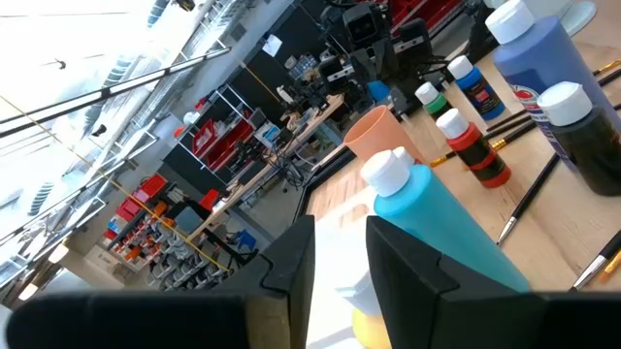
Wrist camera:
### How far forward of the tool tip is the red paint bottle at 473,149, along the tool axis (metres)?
0.231 metres.

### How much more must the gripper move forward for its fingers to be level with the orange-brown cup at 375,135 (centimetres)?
31.8 centimetres.

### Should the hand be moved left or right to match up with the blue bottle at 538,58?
Right.

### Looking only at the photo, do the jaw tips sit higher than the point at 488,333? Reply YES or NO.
YES.

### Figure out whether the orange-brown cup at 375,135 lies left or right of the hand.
Right.

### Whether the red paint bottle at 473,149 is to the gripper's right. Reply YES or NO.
YES.

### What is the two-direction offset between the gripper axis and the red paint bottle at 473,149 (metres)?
Right: 0.161 metres, then down: 0.032 metres.

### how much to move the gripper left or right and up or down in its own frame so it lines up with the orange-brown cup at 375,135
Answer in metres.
Right: 0.073 metres, then down: 0.035 metres.

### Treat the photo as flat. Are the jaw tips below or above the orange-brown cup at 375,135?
Below.

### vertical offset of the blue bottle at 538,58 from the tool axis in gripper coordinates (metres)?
Up: 0.060 metres.

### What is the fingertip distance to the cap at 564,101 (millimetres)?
215 millimetres.

